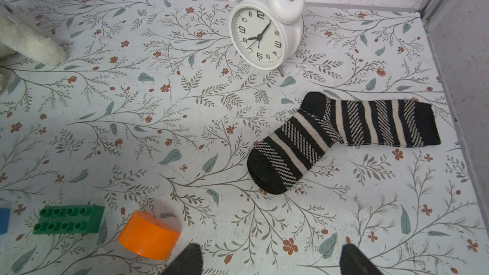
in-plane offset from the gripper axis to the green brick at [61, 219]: 26.7 cm left / 10.0 cm down
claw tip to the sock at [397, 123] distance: 31.2 cm
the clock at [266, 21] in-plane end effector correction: 1.0 cm left / 11.2 cm up
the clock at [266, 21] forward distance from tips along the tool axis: 26.5 cm
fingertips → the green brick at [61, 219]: 30.7 cm
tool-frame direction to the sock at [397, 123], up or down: down
